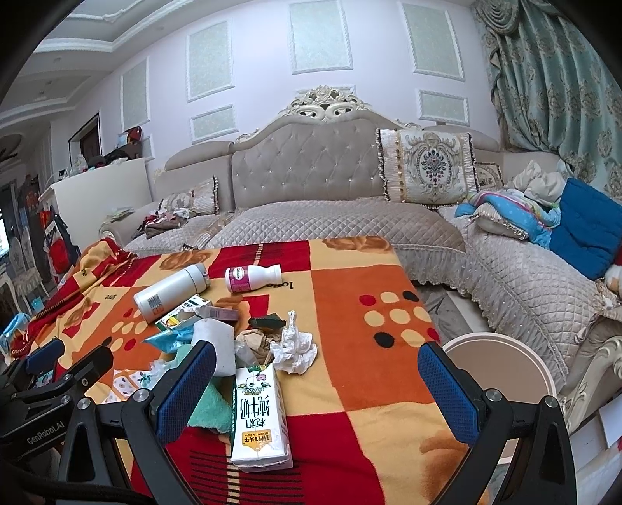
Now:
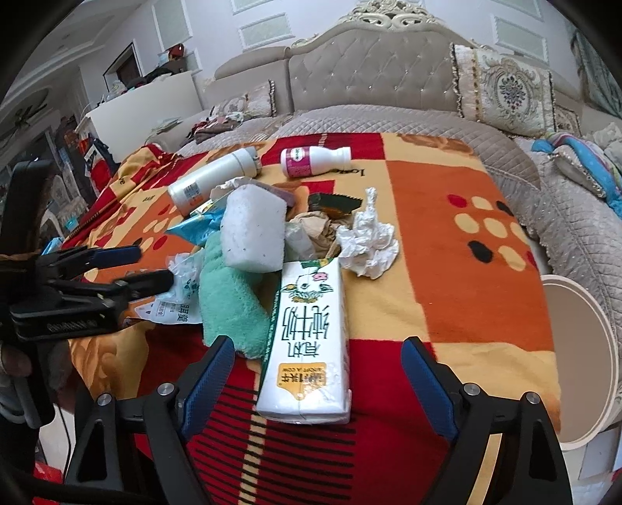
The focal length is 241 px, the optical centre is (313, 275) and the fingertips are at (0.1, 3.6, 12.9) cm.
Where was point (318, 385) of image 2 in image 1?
[267, 442]
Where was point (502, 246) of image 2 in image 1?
[404, 330]
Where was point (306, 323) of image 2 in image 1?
[255, 407]
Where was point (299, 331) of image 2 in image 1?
[251, 412]
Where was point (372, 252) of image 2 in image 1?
[296, 356]
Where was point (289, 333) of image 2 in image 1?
[245, 414]
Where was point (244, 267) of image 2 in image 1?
[210, 374]
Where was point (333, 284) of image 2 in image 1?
[270, 382]
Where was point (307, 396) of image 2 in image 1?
[261, 449]
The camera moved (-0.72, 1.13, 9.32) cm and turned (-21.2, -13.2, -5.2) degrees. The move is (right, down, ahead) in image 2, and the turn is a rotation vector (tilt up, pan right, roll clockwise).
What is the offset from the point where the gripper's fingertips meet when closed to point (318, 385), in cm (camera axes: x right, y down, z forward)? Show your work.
In image 1: (267, 442)
Lens distortion: too large to triangulate
Depth by eye ≈ 11.6 cm
Right of the camera ≈ 0.3 cm
Down from the camera ≈ 5.7 cm
From the fingertips = (right, down, depth) − fingertips = (0.3, 5.7, 11.6) − (0.1, 3.6, 12.9) = (0.2, 2.1, -1.3) cm
If I closed now, would that point be between the fingertips? maybe
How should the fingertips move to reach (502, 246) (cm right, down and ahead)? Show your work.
In image 1: (404, 330)
Lens distortion: too large to triangulate
Depth by eye ≈ 20.4 cm
Right of the camera ≈ 21.0 cm
Down from the camera ≈ -3.3 cm
From the fingertips = (right, down, depth) − fingertips = (21.0, -3.3, 20.4) − (0.1, 3.6, 12.9) = (20.9, -6.9, 7.5) cm
If I closed now, would that point be between the fingertips? no
